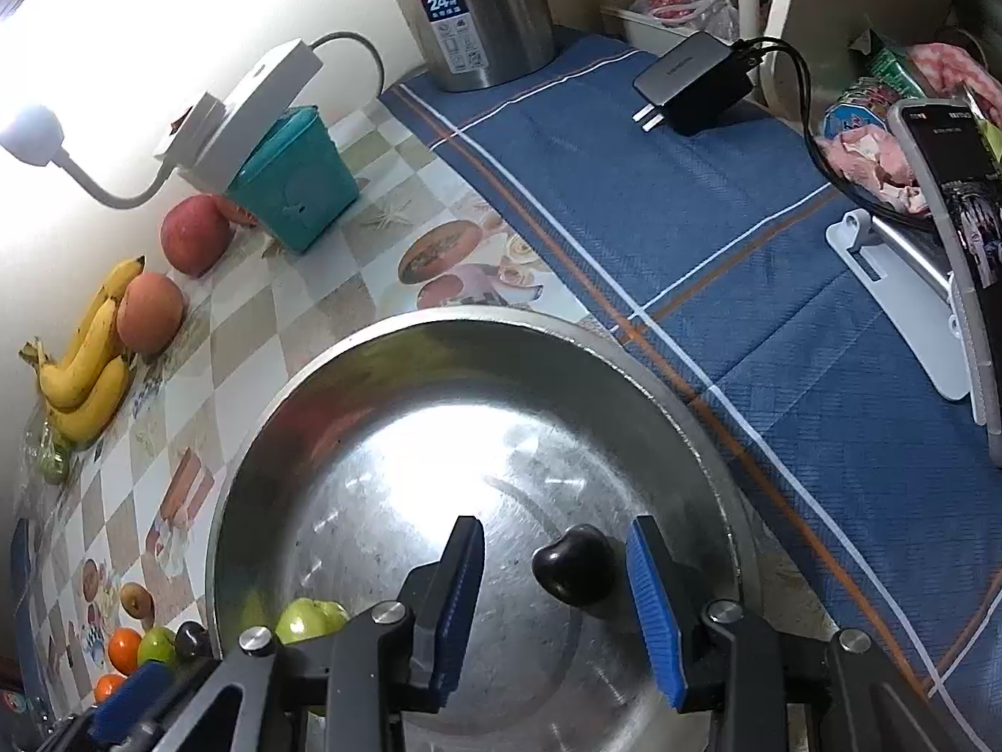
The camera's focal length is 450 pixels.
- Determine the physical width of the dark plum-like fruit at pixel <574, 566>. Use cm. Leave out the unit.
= 2.8
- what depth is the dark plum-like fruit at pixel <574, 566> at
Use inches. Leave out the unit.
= 5.7
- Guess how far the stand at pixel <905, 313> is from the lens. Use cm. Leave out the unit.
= 16.9
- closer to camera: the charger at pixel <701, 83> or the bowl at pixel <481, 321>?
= bowl
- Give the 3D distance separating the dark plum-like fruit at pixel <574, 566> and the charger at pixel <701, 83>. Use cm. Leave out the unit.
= 27.4
